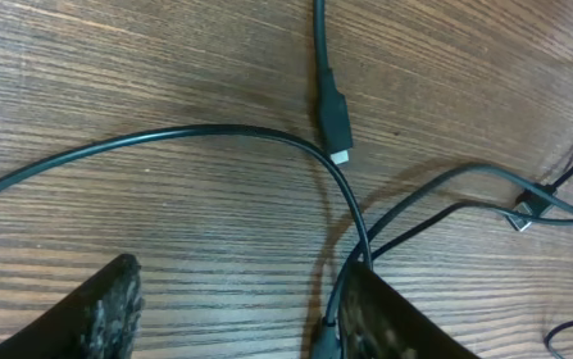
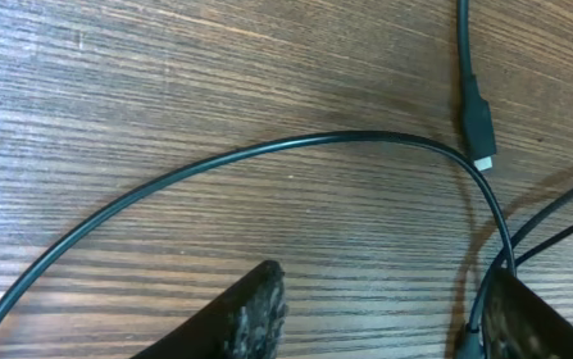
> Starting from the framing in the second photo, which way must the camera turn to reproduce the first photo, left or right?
Right
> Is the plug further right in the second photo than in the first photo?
Yes
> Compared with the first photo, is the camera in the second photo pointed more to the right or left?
Left
